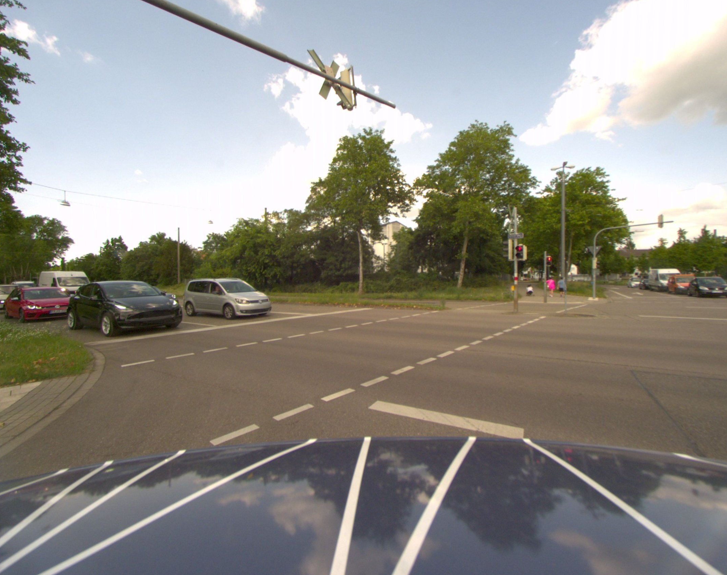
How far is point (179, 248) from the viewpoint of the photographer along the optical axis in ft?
186

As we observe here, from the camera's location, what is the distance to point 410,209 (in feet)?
85.5

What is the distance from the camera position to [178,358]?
699 centimetres

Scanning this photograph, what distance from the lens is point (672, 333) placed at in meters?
8.43

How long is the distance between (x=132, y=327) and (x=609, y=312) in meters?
18.5

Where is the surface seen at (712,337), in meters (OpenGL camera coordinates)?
(8.99, -1.28, -7.86)

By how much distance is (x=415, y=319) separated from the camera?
467 inches

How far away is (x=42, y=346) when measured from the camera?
7187 mm

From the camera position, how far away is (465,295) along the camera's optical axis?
2191 cm

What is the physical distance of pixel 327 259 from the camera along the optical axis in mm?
35772

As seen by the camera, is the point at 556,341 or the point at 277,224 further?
the point at 277,224

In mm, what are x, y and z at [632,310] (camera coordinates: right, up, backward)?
(13220, -1121, -15024)

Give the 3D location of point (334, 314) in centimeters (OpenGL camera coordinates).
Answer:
(-129, -121, -1381)

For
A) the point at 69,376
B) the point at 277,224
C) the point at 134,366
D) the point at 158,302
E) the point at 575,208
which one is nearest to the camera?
the point at 69,376

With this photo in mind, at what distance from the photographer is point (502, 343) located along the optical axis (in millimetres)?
7583

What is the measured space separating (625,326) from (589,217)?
28.3m

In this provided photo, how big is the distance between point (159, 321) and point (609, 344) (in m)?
12.2

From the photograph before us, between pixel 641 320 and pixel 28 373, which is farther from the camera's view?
pixel 641 320

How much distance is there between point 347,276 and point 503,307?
870 inches

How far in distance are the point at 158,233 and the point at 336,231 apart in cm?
5067

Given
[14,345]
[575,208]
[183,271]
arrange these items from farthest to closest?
[183,271], [575,208], [14,345]

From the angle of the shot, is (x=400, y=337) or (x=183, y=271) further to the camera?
(x=183, y=271)

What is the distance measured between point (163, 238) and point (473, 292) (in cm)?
6375
